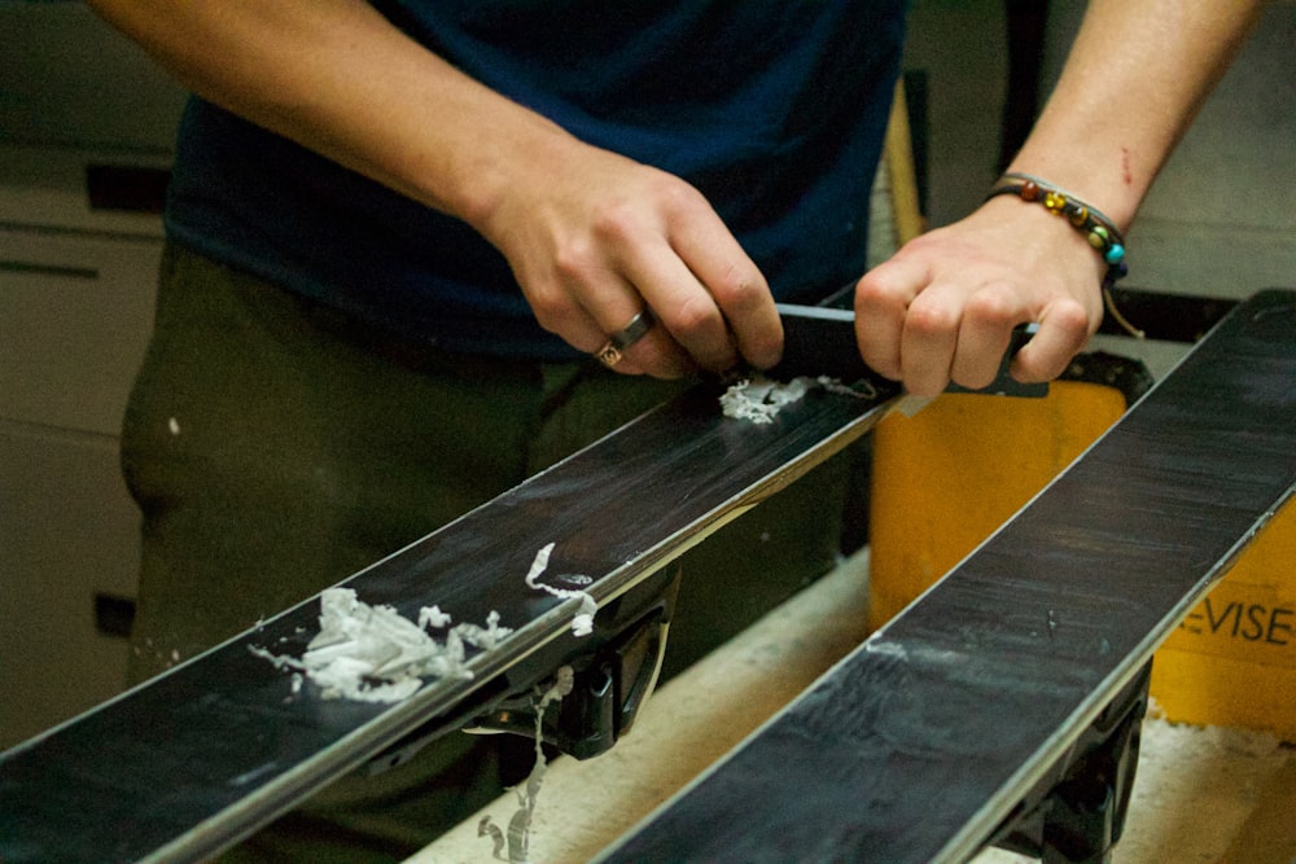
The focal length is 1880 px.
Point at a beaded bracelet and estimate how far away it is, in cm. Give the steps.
Pixel: (1080, 222)
Edge pixels: (1016, 172), (1142, 336)
Size in pixels = √((1142 - 1016)² + (336 - 172)²) = 207 px
Physical size ≈ 7.5 cm
Depth = focal length × physical size / size in pixels = 1880 × 7.5 / 207 = 68.1 cm
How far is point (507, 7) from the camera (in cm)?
68.4
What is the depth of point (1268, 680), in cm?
67.6
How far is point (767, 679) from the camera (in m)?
0.731
